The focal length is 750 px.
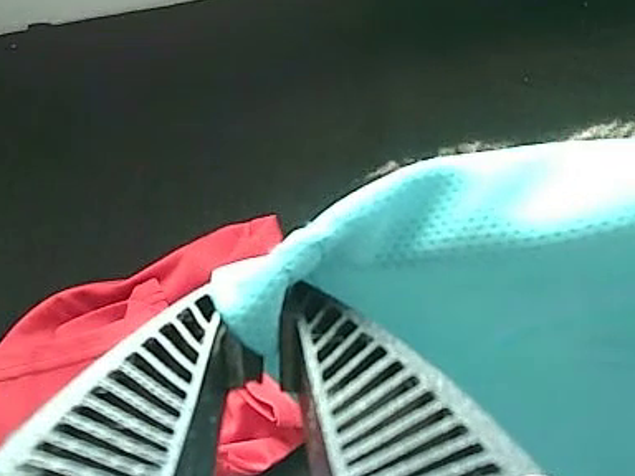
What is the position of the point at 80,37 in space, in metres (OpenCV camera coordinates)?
(-0.214, -0.181, 0.668)

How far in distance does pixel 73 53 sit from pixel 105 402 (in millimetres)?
618

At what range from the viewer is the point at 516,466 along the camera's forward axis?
0.289ft

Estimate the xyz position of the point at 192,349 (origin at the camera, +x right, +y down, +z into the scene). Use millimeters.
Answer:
(-19, 17, 114)

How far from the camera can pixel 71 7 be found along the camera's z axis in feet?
2.187

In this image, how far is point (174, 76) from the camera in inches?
23.64

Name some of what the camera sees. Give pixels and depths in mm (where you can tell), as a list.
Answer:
- crumpled red cloth shirt [50,357]
- black table [501,61]: 502 mm

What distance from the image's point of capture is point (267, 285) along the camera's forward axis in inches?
4.93

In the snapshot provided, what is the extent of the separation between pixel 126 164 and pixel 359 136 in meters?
0.183

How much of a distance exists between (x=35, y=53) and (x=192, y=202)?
0.268m

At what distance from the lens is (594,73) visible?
1.552 ft

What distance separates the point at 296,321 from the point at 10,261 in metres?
0.487

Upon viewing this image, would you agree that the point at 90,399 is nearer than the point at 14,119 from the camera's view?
Yes

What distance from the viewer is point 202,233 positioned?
51.0 centimetres

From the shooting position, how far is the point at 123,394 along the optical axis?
0.102 metres

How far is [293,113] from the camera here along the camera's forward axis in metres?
0.539
